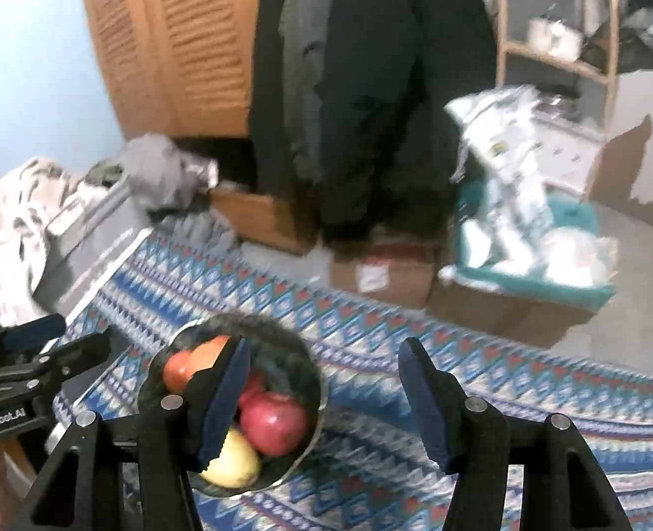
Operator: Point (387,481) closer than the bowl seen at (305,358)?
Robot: Yes
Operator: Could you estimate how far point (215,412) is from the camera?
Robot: I'd estimate 7.8 cm.
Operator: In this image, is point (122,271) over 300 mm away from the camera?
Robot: Yes
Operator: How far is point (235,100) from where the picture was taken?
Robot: The camera is 66.9 cm from point (235,100).
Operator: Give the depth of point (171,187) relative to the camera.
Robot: Depth: 76.1 cm.
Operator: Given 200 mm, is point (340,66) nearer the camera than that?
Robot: No
